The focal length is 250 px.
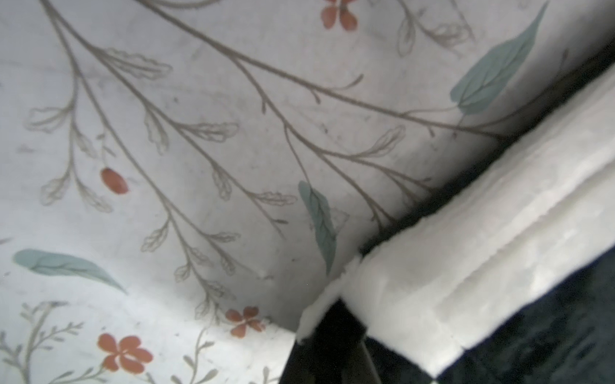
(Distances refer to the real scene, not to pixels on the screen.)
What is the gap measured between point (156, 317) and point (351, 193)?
83 millimetres

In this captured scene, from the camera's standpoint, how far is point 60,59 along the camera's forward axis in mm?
68

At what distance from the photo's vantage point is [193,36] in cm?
6.7

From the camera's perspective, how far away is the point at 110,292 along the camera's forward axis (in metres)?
0.089

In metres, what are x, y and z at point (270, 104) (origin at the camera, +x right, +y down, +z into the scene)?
(-0.011, -0.024, 0.073)

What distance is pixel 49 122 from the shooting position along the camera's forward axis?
0.072 m

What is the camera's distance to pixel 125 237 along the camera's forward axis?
84 millimetres

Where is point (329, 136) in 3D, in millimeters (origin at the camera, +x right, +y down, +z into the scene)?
(7, -16, 77)

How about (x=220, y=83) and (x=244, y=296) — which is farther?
(x=244, y=296)

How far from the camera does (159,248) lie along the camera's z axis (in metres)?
0.085

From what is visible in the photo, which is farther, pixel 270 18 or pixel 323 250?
pixel 323 250

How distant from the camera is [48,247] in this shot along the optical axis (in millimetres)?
84

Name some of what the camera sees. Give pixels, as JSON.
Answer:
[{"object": "pillowcase", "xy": [505, 242]}]

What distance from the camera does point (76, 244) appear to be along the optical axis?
0.083m

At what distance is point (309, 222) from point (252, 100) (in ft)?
0.133

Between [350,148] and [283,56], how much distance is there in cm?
3.2

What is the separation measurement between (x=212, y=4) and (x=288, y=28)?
0.020 metres
